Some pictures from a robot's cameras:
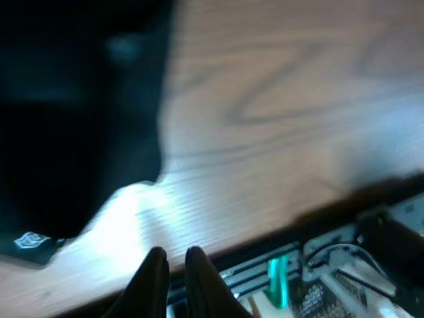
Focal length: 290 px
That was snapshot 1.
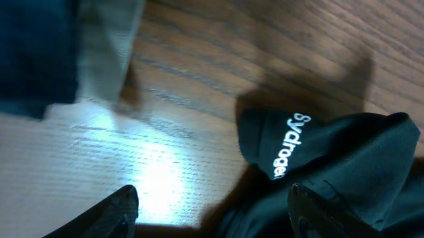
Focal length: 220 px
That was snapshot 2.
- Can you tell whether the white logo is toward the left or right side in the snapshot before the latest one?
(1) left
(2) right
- 1
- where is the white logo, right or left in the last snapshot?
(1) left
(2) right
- 2
